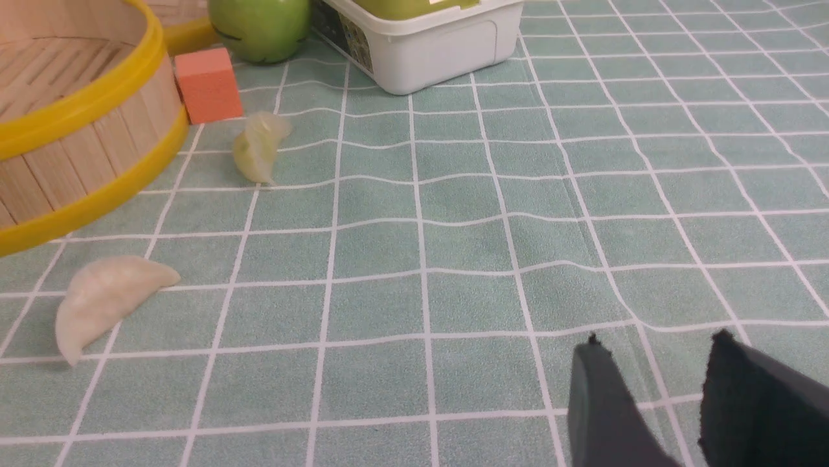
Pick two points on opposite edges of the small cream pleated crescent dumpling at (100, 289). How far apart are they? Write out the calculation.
True size: about 2.9 cm
Edges: (83, 268), (123, 318)
Apparent size = sqrt((123 - 83)^2 + (318 - 268)^2) = 64 px
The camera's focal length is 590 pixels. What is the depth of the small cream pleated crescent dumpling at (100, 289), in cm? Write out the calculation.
Distance = focal length * true size / apparent size = 590 * 2.9 / 64 = 26.7 cm
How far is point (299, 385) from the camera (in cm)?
25.3
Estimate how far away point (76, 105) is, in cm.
30.1
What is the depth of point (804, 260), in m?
0.30
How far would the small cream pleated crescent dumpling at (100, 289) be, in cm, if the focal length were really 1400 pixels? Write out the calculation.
Distance = focal length * true size / apparent size = 1400 * 2.9 / 64 = 63.4 cm
